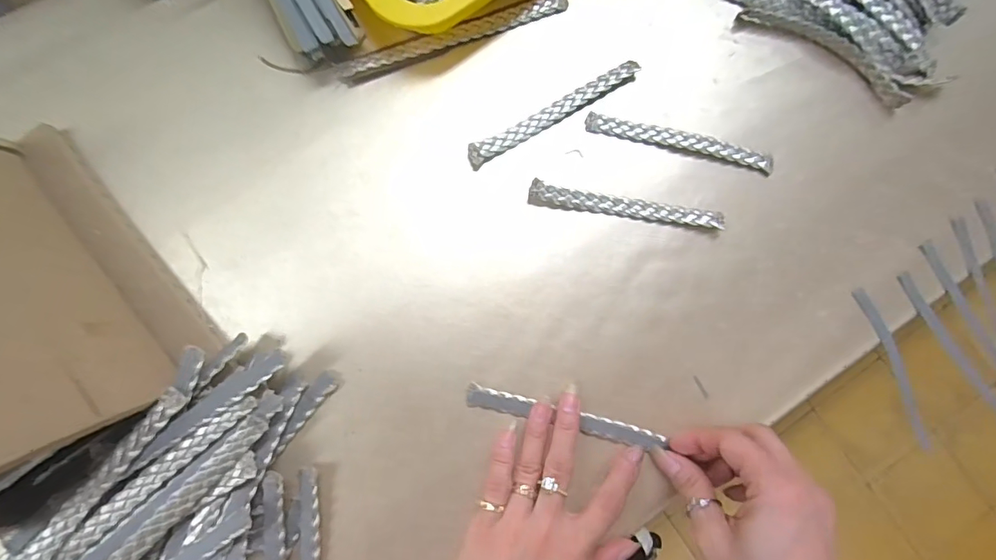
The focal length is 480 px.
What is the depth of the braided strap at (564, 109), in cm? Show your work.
Edges: (468, 160), (637, 62)
Real span ≈ 13.6 cm
Span in pixels = √((637 − 468)² + (160 − 62)²) = 195 px
Distance = focal length × real span ÷ span in pixels = 480 × 13.6 ÷ 195 = 33.5 cm
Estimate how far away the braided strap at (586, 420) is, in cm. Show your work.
Edges: (466, 393), (669, 444)
Real span ≈ 13.6 cm
Span in pixels = √((669 − 466)² + (444 − 393)²) = 209 px
Distance = focal length × real span ÷ span in pixels = 480 × 13.6 ÷ 209 = 31.2 cm
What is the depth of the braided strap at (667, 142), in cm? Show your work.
Edges: (585, 118), (773, 164)
Real span ≈ 13.6 cm
Span in pixels = √((773 − 585)² + (164 − 118)²) = 194 px
Distance = focal length × real span ÷ span in pixels = 480 × 13.6 ÷ 194 = 33.6 cm
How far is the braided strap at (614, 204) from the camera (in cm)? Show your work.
Edges: (528, 190), (723, 227)
Real span ≈ 13.6 cm
Span in pixels = √((723 − 528)² + (227 − 190)²) = 198 px
Distance = focal length × real span ÷ span in pixels = 480 × 13.6 ÷ 198 = 33.0 cm
